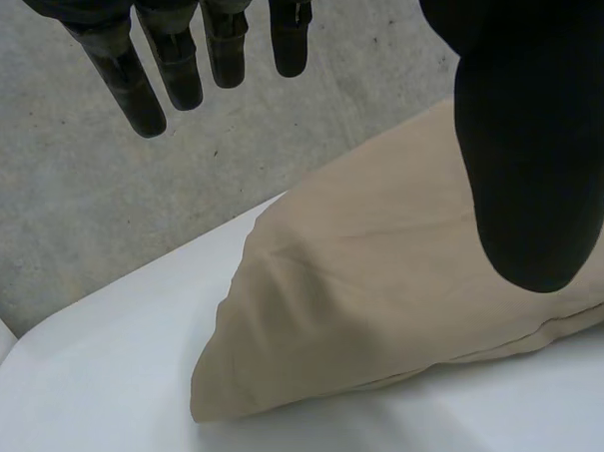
Say which is nearer to the lens: the surface at 2,358 or the surface at 54,373. Reply in plain English. Answer: The surface at 54,373 is closer.
Say which is nearer to the lens: the surface at 361,85 or the surface at 90,65. Reply in plain English. Answer: The surface at 90,65 is closer.
Depth to the surface at 211,144, please. Measure in centimetres. Reply in plain English. Answer: 57.2 cm from the camera.
Please verify whether the lens is less than 28 cm from the surface at 60,144. Answer: no
Distance between the surface at 361,85 and the surface at 2,358 please
Measure in centimetres. Reply in plain English. Answer: It's about 62.5 cm.
Distance of the surface at 250,50 from camera < 30 cm? Answer: no
